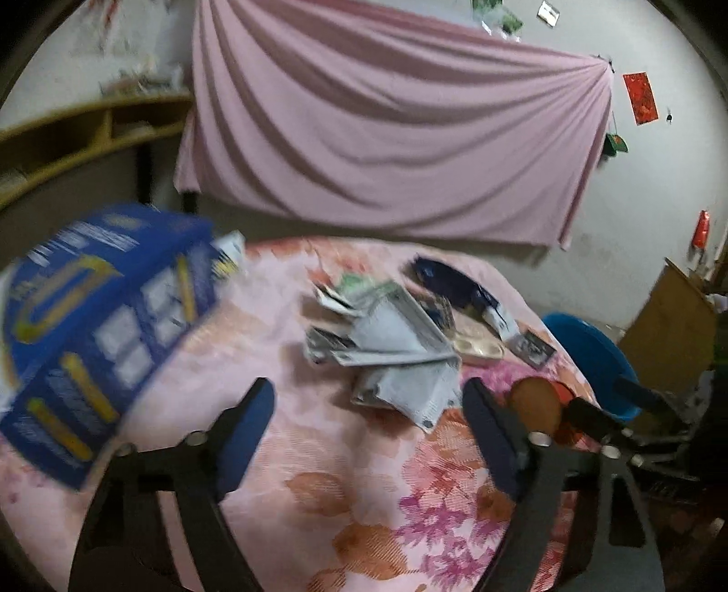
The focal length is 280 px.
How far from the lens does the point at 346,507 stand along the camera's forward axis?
12.0cm

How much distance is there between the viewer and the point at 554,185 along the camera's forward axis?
0.984m

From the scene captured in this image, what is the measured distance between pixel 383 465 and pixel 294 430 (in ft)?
0.185

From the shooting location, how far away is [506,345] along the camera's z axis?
27.2cm

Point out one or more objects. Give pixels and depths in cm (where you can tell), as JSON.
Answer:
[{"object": "pink floral cloth", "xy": [318, 455], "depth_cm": 14.1}, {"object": "large blue carton", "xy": [95, 328]}, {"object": "crumpled grey wrapper", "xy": [396, 359], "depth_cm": 16.5}, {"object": "wooden cabinet", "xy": [669, 313]}, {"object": "dark blue wrapper", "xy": [450, 283], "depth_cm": 32.6}]

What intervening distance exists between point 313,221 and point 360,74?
62.7 centimetres

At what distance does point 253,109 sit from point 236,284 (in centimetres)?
92.3

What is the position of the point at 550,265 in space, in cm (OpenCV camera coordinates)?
(105.9, -23.4, 133.7)

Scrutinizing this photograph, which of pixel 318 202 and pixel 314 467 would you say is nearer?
pixel 314 467

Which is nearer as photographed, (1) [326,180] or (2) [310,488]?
(2) [310,488]

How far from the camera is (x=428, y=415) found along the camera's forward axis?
0.154m

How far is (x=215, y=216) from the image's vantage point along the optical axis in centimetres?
112.5

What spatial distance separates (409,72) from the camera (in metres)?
0.757

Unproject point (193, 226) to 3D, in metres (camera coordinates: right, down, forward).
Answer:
(-0.123, -0.057, 0.167)

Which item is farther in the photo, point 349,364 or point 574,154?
point 574,154

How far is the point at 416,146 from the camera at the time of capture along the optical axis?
37.08 inches

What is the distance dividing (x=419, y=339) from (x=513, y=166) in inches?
45.51

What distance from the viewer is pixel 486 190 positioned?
40.30 inches
